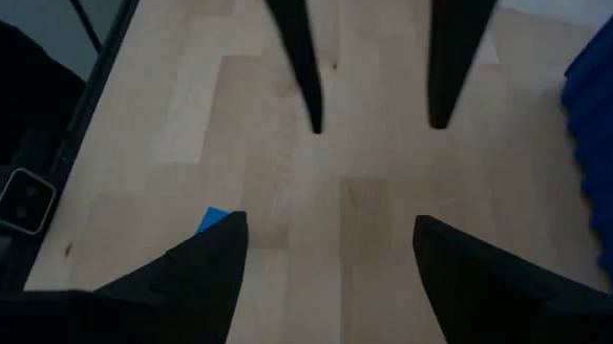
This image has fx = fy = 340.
the spot at pixel (358, 69) range from camera (mm):
367
the spot at pixel (449, 313) range from camera (mm):
85
the spot at pixel (311, 237) range from camera (mm):
282
the spot at pixel (451, 12) range from camera (mm):
114
the spot at pixel (98, 153) range from camera (mm):
316
the spot at pixel (376, 313) range from camera (mm):
255
viewer distance to the spot at pixel (451, 279) (mm):
84
